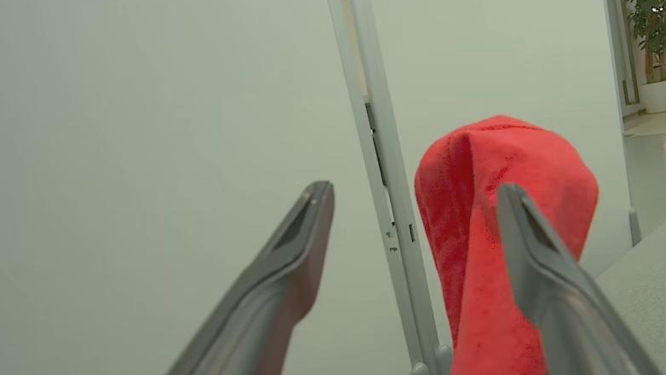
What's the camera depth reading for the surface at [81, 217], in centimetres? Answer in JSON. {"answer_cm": 51.4}
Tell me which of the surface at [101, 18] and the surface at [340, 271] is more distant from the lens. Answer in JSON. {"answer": "surface at [340, 271]"}
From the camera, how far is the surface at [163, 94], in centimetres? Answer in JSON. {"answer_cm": 55.3}
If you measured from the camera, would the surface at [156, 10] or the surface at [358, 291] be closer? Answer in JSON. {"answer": "surface at [156, 10]"}
